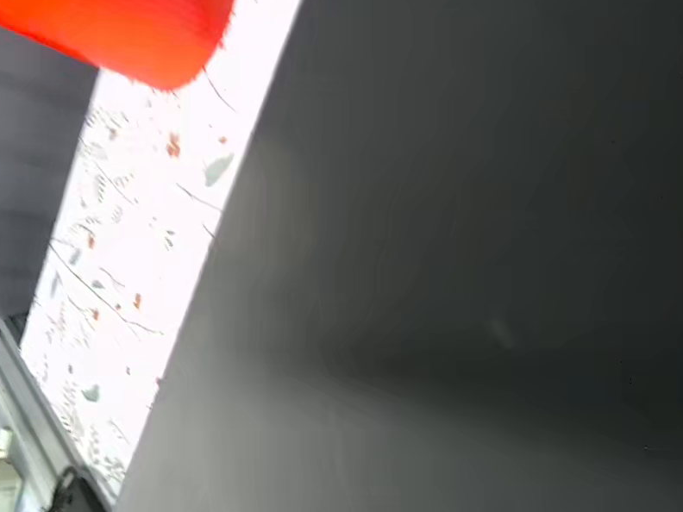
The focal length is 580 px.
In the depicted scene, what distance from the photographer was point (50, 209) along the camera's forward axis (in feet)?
1.716

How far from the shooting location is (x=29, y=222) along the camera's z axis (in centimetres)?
51.7

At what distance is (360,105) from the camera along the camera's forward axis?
0.155 metres

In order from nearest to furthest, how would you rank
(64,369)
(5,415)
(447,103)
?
(447,103), (64,369), (5,415)

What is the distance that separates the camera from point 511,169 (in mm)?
140

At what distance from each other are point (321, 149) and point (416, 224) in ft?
0.103

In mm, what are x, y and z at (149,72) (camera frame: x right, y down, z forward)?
(-125, -110, 370)

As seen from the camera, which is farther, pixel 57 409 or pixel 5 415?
pixel 5 415

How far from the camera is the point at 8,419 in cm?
50.1

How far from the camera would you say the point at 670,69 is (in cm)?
13.2

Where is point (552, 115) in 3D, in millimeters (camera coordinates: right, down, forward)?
(41, -26, 138)

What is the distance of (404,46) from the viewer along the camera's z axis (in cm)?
15.2

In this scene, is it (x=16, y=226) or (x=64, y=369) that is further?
(x=16, y=226)

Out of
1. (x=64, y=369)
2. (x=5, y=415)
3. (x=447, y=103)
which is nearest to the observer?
(x=447, y=103)

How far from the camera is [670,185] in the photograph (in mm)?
130

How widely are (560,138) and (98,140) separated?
15.70 inches

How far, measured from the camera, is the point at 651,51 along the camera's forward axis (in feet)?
0.437

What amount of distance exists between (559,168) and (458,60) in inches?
1.27

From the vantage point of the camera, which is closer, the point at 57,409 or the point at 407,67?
the point at 407,67

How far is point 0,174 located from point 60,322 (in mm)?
140

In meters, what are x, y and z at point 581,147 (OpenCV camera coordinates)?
(0.046, -0.019, 0.136)

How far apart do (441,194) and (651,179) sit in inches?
1.52

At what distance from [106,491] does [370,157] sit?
36.0cm
